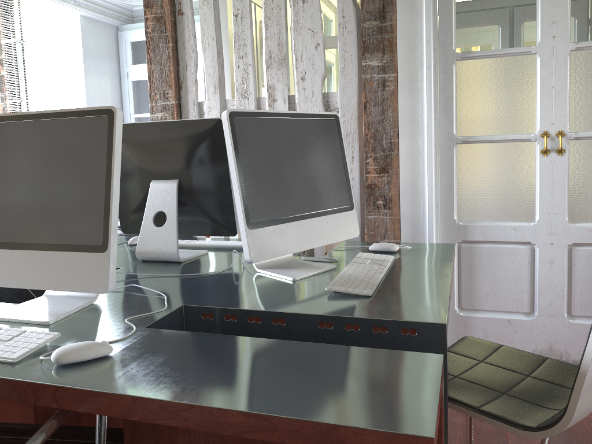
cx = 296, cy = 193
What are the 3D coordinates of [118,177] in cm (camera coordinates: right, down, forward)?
(-40, -4, 115)

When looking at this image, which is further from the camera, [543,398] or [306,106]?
[306,106]

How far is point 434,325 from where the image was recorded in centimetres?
107

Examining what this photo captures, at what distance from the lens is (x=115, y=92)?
6.76 m

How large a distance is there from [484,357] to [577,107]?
1.44 m

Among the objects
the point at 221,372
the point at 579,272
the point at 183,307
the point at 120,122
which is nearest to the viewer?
the point at 221,372

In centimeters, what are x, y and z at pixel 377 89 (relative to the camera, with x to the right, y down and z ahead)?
(42, -53, 262)

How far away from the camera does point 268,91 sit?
2.85 m

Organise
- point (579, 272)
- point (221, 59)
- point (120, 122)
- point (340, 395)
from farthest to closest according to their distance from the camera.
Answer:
point (221, 59)
point (579, 272)
point (120, 122)
point (340, 395)

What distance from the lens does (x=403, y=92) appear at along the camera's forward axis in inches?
101

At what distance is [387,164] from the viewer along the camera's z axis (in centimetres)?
264

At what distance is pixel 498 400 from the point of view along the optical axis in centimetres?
129

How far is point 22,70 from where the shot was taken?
3457mm

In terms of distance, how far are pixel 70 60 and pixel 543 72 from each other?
559 cm

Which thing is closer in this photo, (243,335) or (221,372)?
(221,372)

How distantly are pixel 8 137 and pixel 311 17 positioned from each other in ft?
6.13

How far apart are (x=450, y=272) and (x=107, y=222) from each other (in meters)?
0.95

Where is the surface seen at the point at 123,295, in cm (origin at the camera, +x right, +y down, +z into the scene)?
(-46, 27, 136)

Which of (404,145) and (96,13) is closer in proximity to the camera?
(404,145)

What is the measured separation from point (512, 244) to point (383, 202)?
667 millimetres

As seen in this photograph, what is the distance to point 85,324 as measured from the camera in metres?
1.15

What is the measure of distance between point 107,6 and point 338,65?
330 cm

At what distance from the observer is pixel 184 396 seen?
2.59 ft
